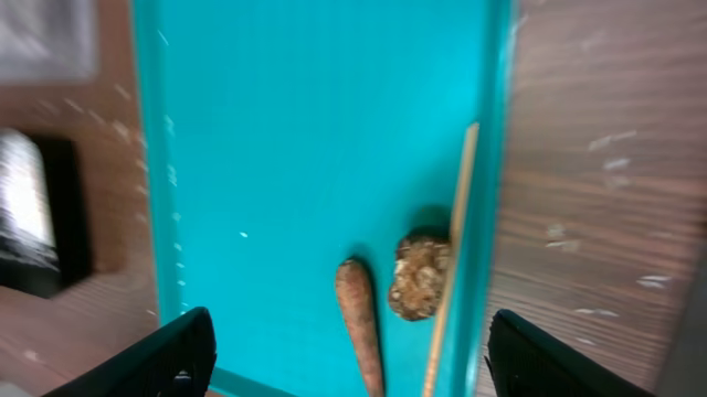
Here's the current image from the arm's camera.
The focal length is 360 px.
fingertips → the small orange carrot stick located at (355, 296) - 16.7cm.
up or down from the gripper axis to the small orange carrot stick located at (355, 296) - Down.
